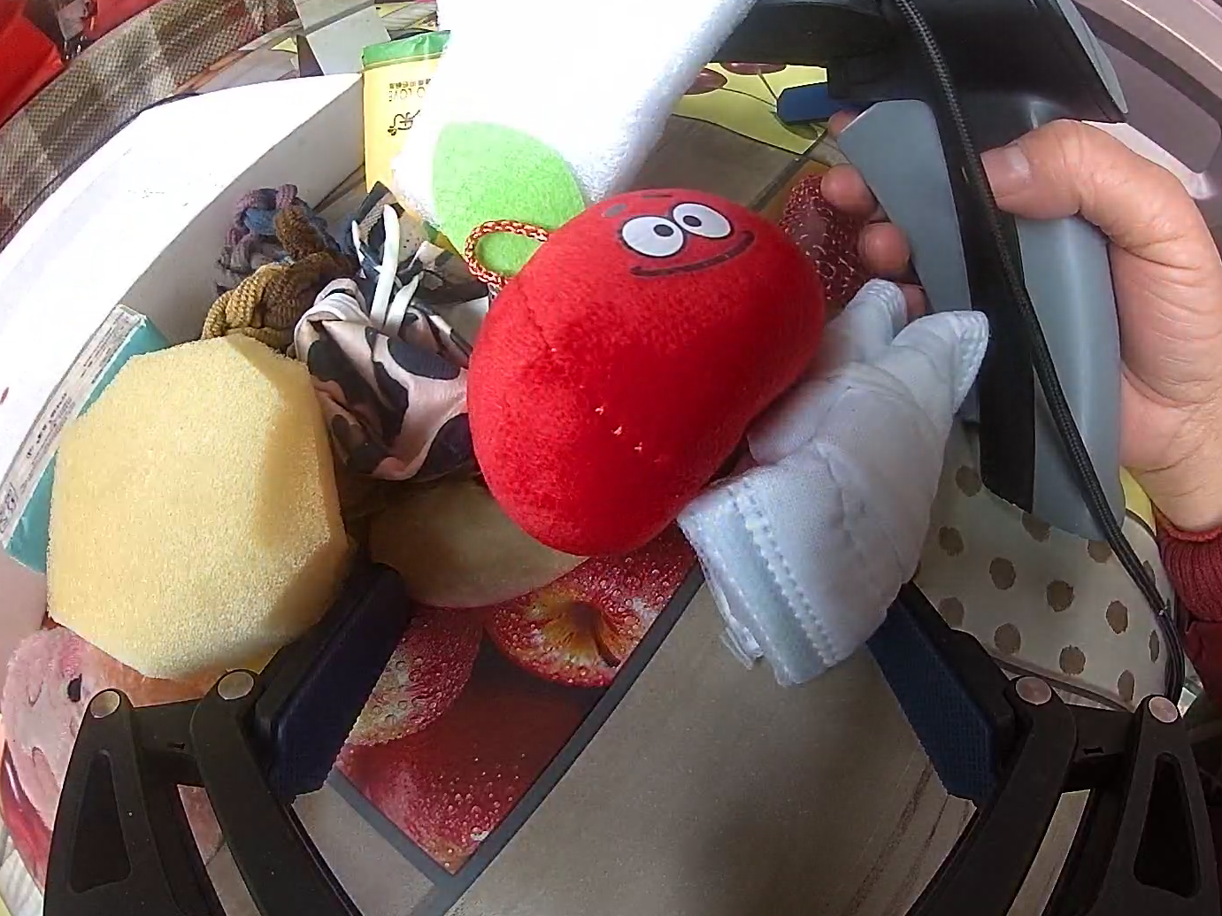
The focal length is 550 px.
[request] Knock the white sponge at (609, 4) into the yellow sponge at (196, 548): which way does the yellow sponge at (196, 548) go on camera, left or right?
[reply] left
[request] Sweeping a sheet leftward across the whole view, which ends up covered last: the white sponge at (609, 4) or the yellow sponge at (196, 548)?
[reply] the yellow sponge
